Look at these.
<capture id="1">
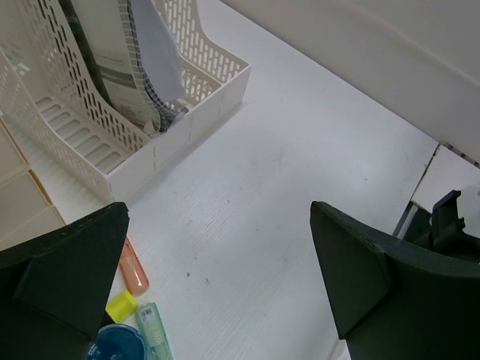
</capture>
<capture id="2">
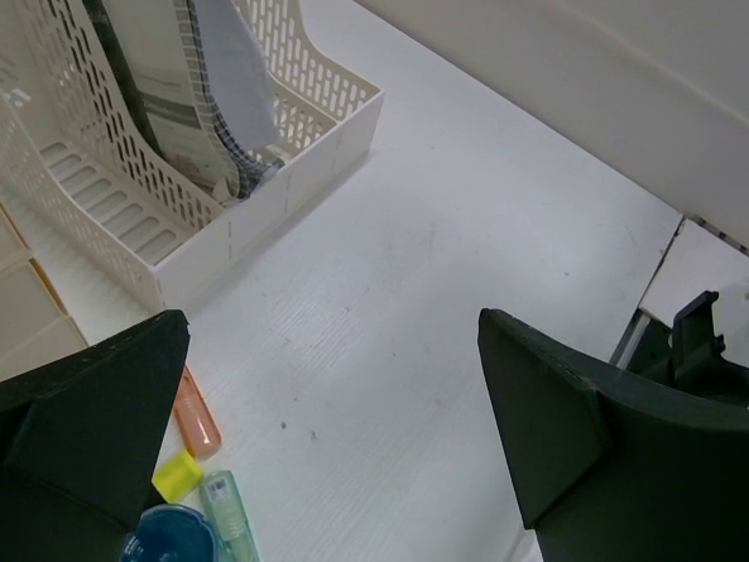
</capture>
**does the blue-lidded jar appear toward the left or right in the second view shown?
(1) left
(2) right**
1

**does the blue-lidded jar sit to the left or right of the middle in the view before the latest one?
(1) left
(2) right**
1

